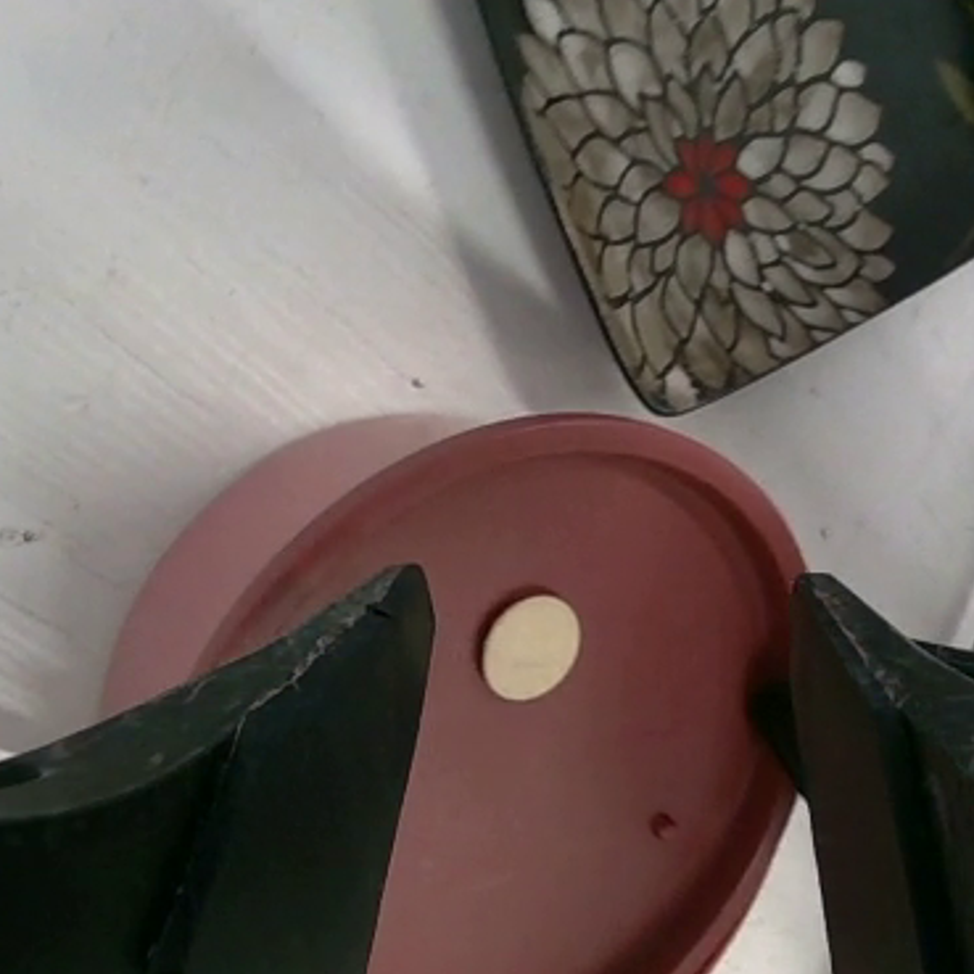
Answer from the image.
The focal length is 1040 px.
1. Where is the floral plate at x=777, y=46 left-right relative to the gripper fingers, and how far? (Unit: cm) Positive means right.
4.1
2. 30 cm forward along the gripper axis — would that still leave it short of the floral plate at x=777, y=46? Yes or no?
No.
